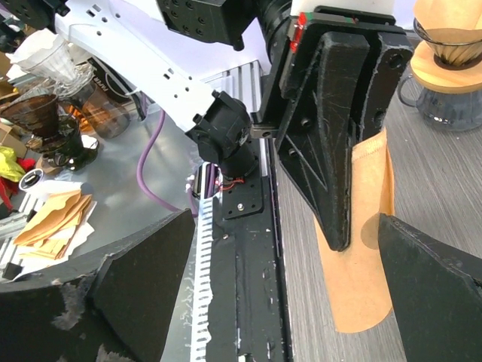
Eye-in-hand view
Prompt: Moving forward 0.2 m along where it's aimed, does the hand stay short of the brown paper coffee filter at x=458, y=22? (Y/N)
Response: Y.

Prompt: How far left or right should I steer the arm to line up with the brown paper coffee filter at x=458, y=22, in m? Just the number. Use signs: + is right.
Response: +0.193

